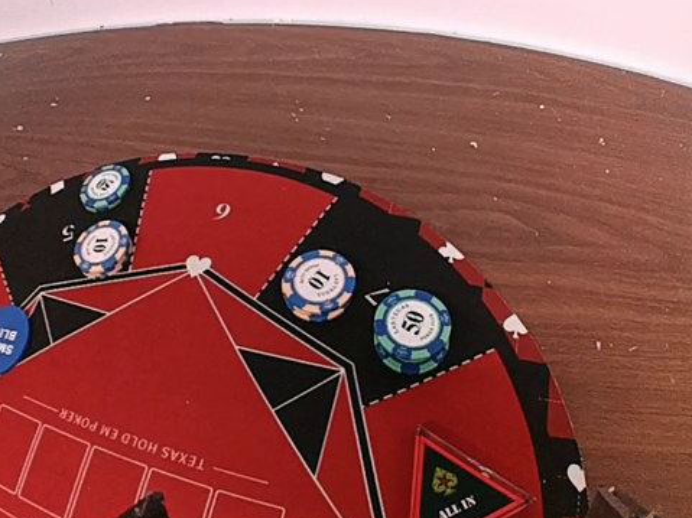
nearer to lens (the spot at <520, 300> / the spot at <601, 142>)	spot at <520, 300>
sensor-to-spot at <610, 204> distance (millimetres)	316
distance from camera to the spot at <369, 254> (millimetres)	291
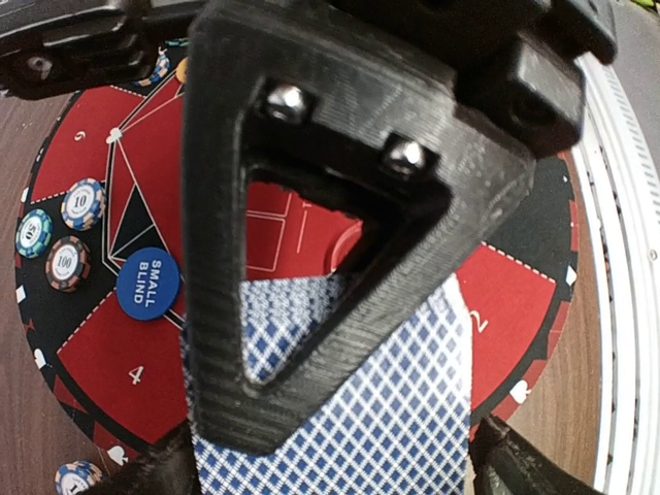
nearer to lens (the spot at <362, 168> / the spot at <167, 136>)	spot at <362, 168>
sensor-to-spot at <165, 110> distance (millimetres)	249
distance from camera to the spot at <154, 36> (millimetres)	66
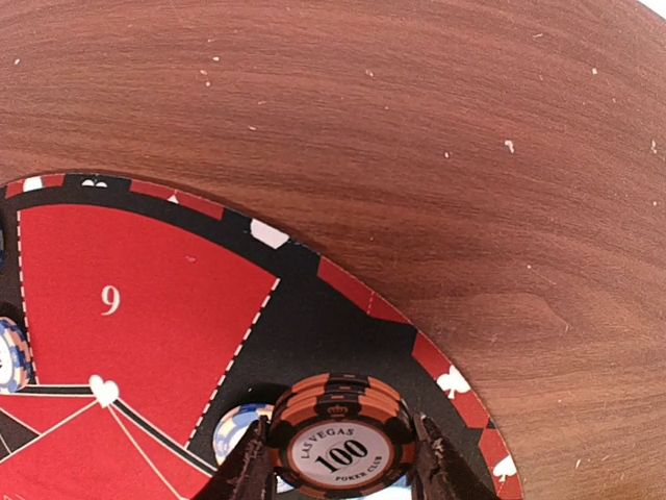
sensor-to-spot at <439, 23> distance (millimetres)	143
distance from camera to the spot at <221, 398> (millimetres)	129
